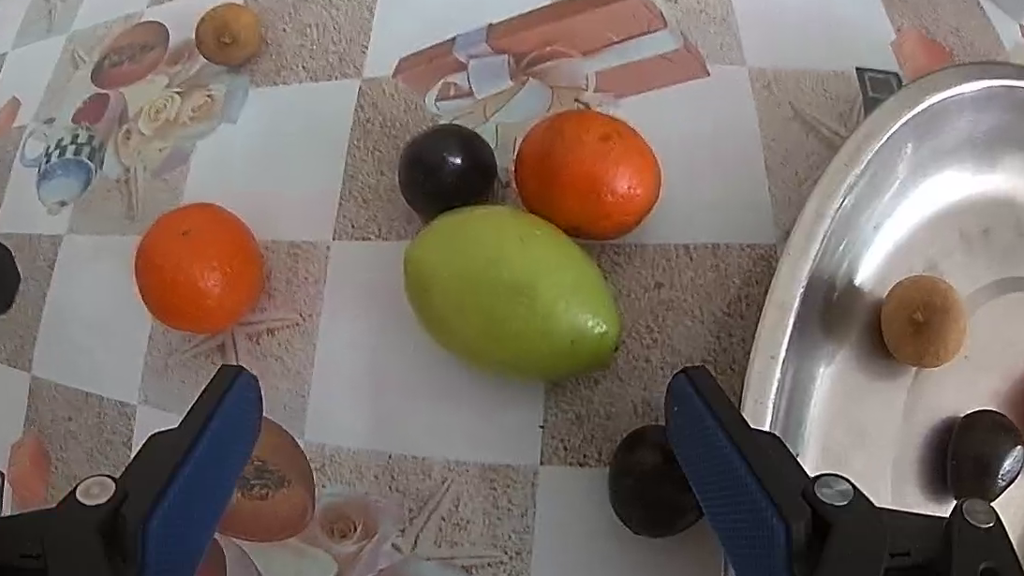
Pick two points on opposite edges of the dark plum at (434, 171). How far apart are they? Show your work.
Physical span ≈ 2.7 cm
Opposite edges: (398, 183), (494, 154)
Span in pixels = √((494 - 398)² + (183 - 154)²) = 100 px
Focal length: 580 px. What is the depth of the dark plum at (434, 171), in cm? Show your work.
Depth = focal length · physical span / span in pixels = 580 · 2.7 / 100 = 15.7 cm
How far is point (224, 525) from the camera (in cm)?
14.4
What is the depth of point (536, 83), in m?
0.181
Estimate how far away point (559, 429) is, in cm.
14.0
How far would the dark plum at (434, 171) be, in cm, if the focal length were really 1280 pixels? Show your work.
Depth = focal length · physical span / span in pixels = 1280 · 2.7 / 100 = 34.6 cm
